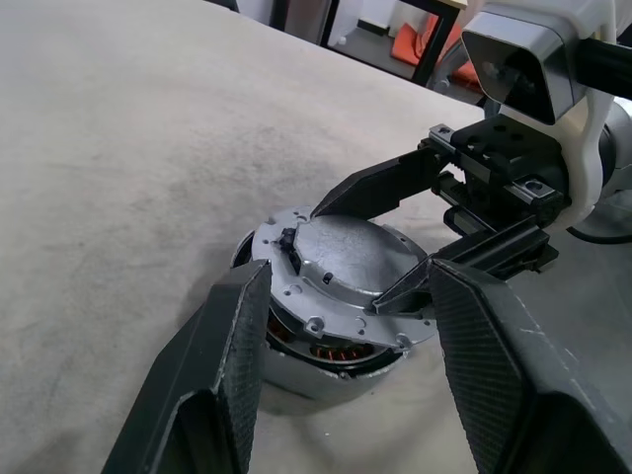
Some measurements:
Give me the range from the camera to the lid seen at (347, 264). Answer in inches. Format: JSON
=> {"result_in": 6.6}
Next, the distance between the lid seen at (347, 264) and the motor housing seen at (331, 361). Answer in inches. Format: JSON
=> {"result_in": 1.7}
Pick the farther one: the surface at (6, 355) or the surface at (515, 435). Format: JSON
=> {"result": "surface at (6, 355)"}
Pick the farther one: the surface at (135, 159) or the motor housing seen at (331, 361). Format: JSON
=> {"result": "surface at (135, 159)"}
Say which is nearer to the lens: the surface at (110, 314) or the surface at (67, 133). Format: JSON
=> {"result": "surface at (110, 314)"}
